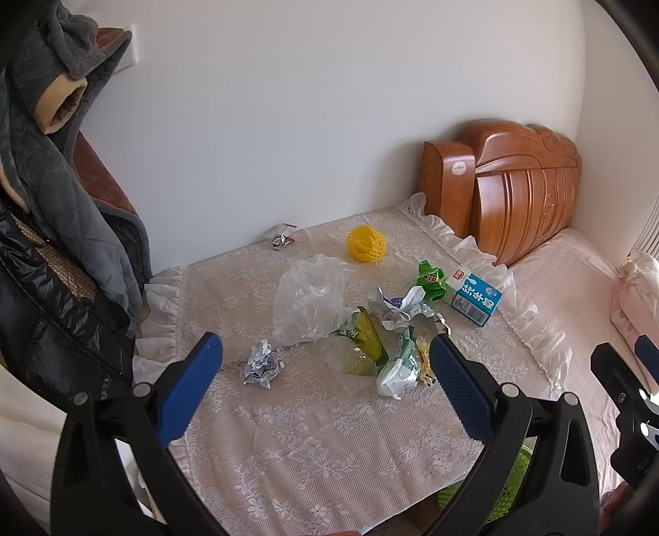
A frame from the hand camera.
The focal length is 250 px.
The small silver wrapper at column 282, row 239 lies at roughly 55.1 cm from the camera.
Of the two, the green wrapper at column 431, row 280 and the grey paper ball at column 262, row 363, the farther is the green wrapper.
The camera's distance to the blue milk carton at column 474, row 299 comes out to 37.2 cm.
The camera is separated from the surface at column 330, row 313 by 36.8 cm.
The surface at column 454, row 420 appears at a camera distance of 27.2 cm.
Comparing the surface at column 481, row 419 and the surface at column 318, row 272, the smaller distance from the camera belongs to the surface at column 481, row 419.
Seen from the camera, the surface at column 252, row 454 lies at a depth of 25.7 cm.
